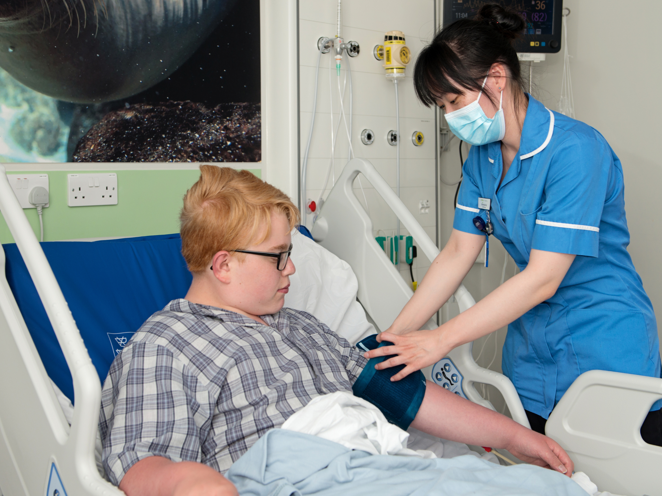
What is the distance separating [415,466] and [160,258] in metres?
1.11

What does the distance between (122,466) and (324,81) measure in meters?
1.96

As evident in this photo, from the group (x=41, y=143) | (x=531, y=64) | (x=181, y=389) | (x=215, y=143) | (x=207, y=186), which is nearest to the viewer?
(x=181, y=389)

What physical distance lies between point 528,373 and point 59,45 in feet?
6.20

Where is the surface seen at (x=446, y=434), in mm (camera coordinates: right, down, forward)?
(288, 466, 1453)

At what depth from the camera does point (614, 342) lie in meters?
1.49

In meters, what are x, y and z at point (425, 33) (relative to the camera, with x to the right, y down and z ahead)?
(0.47, -1.06, 2.87)

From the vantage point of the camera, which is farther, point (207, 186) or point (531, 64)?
point (531, 64)

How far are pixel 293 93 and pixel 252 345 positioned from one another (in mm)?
1449

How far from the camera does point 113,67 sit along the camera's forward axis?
2.15 metres

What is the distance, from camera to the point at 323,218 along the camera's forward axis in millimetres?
2281

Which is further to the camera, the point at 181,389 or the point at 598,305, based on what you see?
the point at 598,305

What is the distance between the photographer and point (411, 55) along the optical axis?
282 cm

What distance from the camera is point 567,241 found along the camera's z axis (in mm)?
1365

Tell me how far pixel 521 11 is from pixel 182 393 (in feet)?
7.89

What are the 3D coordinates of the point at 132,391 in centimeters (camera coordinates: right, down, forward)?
(-36, 26, 107)

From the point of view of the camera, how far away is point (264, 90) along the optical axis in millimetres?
2566

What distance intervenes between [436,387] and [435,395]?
0.03 m

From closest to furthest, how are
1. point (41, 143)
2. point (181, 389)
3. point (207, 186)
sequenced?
point (181, 389)
point (207, 186)
point (41, 143)

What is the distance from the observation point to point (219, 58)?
2.40 meters

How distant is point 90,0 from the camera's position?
2.08m

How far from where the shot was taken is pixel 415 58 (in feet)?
9.29
